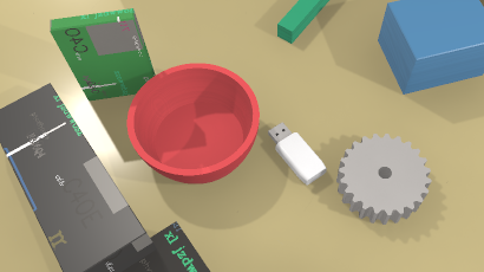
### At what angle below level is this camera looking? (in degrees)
59°.

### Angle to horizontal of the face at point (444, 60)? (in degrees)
90°.

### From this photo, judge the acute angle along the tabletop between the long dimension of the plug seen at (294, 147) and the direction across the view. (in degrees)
56°.

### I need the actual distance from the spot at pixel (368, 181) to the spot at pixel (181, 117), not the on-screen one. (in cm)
13.3 centimeters.

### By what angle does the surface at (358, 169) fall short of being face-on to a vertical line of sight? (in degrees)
0°.

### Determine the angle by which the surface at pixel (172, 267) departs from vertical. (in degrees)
90°.

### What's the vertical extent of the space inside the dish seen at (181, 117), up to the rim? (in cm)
2.7 centimeters.

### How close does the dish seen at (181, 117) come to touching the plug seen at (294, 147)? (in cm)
1.0 centimeters.

